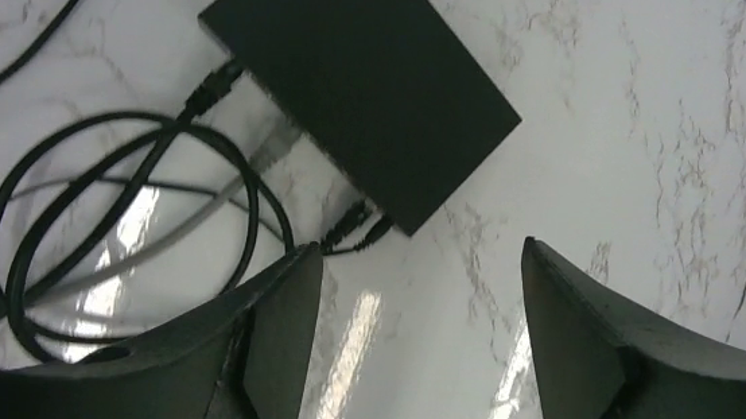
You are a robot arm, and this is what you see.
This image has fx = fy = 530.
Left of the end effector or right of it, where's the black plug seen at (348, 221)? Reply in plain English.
Going by the photo, left.
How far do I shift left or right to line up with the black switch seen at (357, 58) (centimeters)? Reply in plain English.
It's 3.4cm to the left.
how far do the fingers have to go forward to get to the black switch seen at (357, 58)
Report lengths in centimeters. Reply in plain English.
15.0cm or so.
